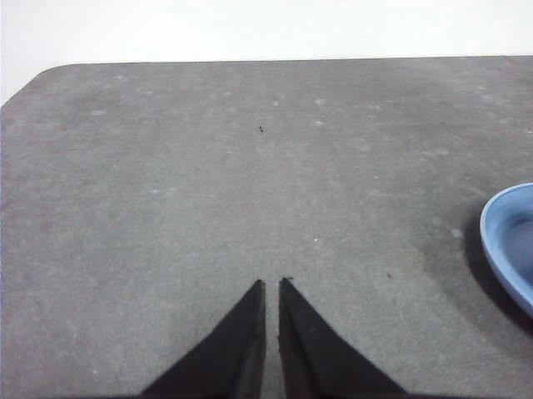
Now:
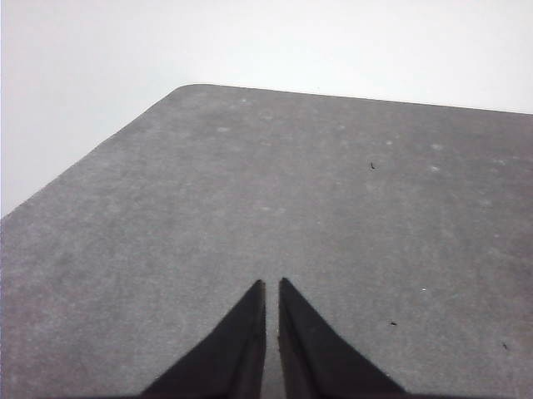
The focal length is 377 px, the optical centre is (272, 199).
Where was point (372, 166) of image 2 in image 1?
[261, 130]
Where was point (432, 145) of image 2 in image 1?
[315, 100]
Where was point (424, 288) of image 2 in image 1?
[316, 239]
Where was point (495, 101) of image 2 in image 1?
[369, 50]
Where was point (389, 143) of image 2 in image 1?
[275, 104]
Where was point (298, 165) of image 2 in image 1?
[186, 139]
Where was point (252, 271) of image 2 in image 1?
[146, 259]
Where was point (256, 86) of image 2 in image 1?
[132, 60]
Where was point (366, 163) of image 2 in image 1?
[255, 127]
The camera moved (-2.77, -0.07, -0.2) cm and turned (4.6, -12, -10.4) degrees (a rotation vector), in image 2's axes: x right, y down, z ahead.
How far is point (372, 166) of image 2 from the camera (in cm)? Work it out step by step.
Match in image 1: (261, 130)
Lens distortion: small
Without the rotation = (261, 130) rotated by (-4.6, 12, 10.4) degrees = (350, 166)
Parallax in x = 350 − 372 = -22 px
Pixels from centre = 350 − 272 = 78 px
Depth = (focal length × move right − pixels from centre × move ahead) / parallax = (377 × (-2.77) − 78 × (-0.2)) / (-22) = (-1044.29 − (-15.6)) / (-22) = -1028.69 / (-22) = 46.8 cm
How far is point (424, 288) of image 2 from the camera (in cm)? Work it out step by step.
Match in image 1: (316, 239)
Lens distortion: small
Without the rotation = (316, 239) rotated by (-4.6, 12, 10.4) degrees = (389, 288)
Parallax in x = 389 − 424 = -35 px
Pixels from centre = 389 − 272 = 117 px
Depth = (focal length × move right − pixels from centre × move ahead) / parallax = (377 × (-2.77) − 117 × (-0.2)) / (-35) = (-1044.29 − (-23.4)) / (-35) = -1020.89 / (-35) = 29.2 cm
